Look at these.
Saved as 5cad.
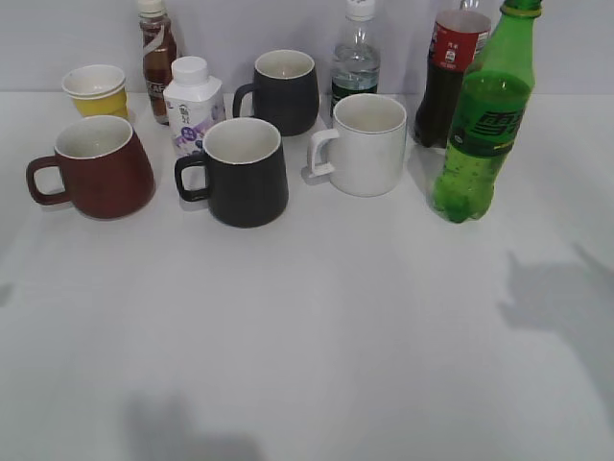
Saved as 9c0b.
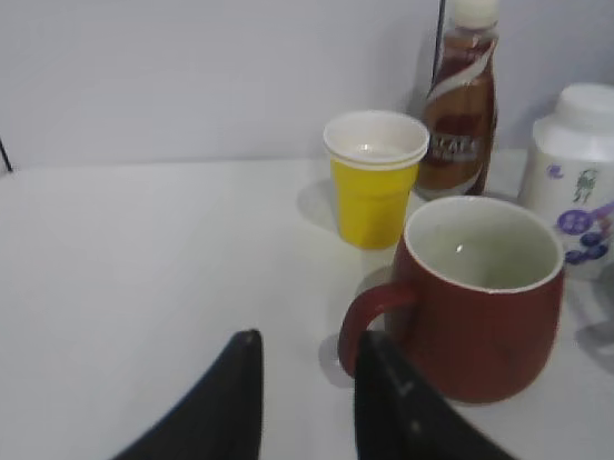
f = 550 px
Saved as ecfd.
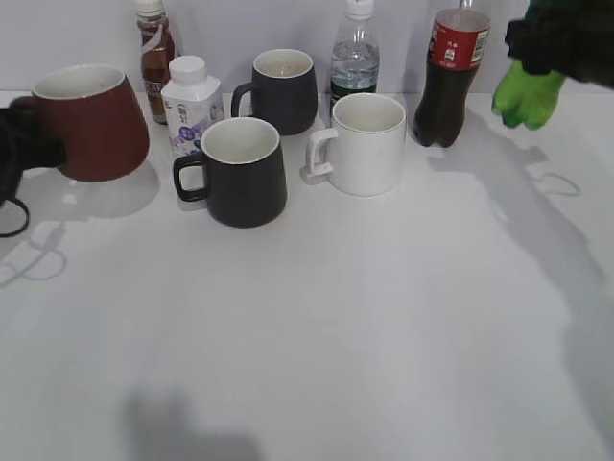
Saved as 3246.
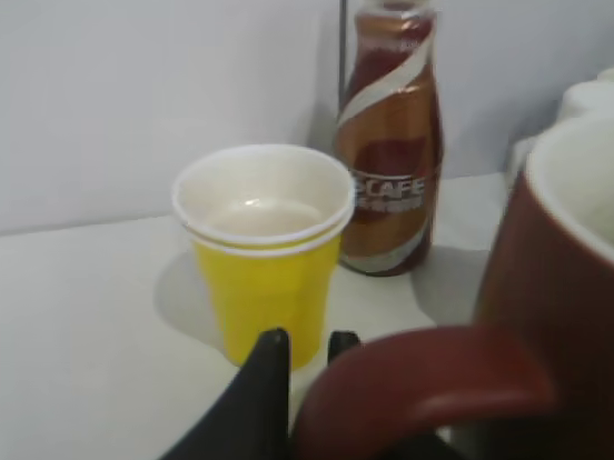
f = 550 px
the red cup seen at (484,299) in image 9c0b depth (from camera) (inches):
10.1
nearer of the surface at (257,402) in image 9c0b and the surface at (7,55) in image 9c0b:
surface at (257,402) in image 9c0b
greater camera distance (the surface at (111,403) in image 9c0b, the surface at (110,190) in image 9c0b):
surface at (110,190) in image 9c0b
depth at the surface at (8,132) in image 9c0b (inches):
19.2
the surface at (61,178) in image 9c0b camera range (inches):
19.6
